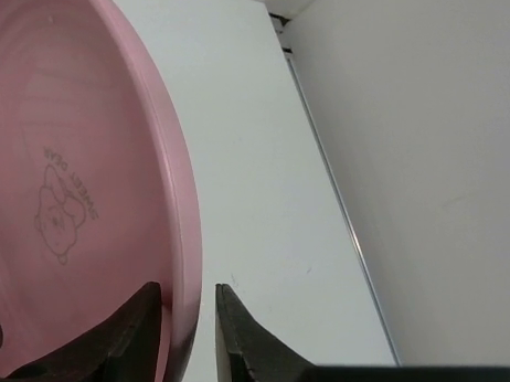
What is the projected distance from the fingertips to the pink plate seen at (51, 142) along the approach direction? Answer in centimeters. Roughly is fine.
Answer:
6 cm
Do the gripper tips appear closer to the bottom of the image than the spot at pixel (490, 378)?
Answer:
no
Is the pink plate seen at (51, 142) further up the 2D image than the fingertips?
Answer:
yes
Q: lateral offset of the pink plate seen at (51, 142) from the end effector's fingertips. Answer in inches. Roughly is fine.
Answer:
2 in to the left
